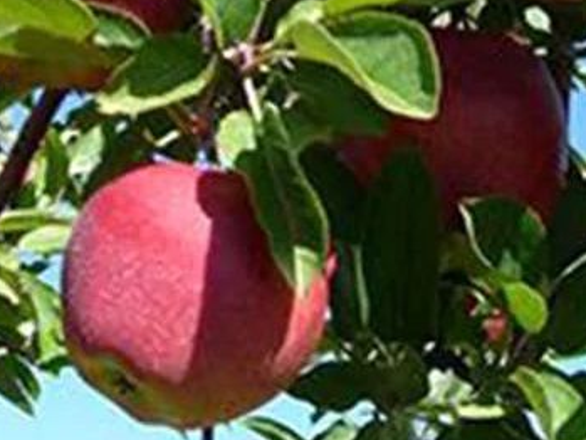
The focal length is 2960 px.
How wide must the gripper open to fit around the red apple at (183, 299)?
[A] 77 mm [B] 153 mm [C] 108 mm
Answer: [A] 77 mm
